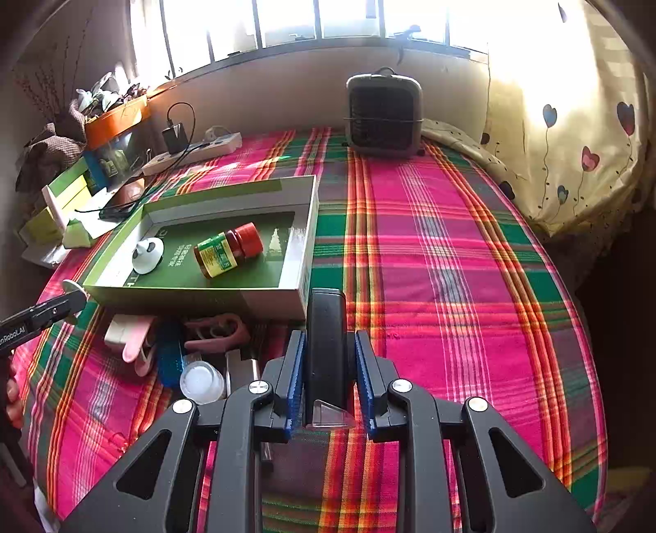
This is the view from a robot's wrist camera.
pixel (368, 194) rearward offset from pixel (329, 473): 172 mm
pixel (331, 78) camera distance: 426 mm
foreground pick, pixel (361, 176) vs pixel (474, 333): Pixel (474, 333)
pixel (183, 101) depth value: 482 mm
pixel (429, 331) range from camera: 158 mm
